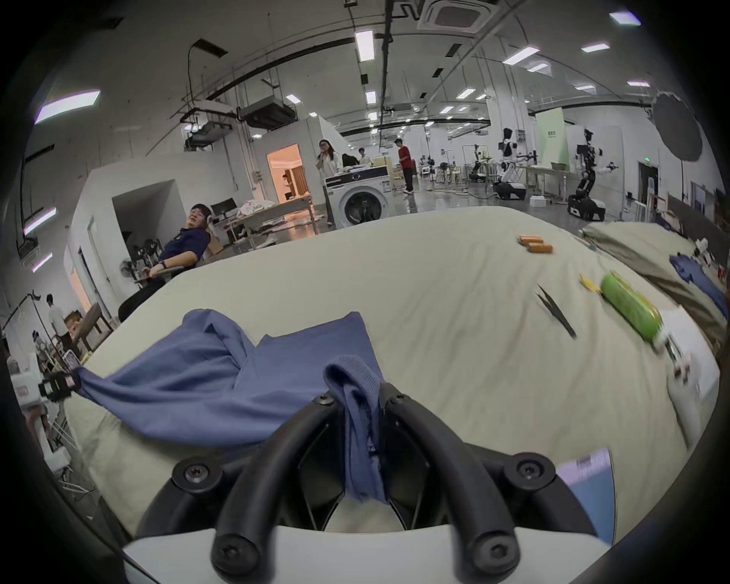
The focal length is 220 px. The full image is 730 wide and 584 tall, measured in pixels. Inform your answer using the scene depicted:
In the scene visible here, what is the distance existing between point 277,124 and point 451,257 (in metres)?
7.256

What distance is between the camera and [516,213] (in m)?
0.742

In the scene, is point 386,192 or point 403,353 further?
point 386,192

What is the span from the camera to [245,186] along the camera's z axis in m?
5.531

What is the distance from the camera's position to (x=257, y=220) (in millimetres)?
1970

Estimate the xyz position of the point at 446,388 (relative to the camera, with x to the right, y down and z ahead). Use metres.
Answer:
(0.089, 0.105, 0.213)

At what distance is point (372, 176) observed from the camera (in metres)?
1.778

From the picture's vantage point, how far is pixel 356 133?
21.843 feet

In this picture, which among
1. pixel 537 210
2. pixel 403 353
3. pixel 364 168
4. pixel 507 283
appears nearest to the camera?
pixel 403 353

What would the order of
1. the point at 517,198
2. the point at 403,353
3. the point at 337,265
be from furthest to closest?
1. the point at 517,198
2. the point at 337,265
3. the point at 403,353

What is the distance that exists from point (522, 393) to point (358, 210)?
2.075 meters

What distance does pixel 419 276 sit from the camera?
1.432 ft

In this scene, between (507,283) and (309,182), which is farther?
(309,182)

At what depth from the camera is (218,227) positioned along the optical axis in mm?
5181

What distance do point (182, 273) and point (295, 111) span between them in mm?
6929

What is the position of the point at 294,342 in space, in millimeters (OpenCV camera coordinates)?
(-109, 77, 318)

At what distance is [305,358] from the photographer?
0.284m

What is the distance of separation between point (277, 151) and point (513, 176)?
6.680 metres

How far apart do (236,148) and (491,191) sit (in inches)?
294.51

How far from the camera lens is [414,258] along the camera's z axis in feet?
1.693

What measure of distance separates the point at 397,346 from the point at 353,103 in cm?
919.6

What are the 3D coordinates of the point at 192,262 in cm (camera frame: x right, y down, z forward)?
(-130.5, -22.3, 128.4)

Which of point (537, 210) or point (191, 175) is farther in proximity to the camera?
point (191, 175)
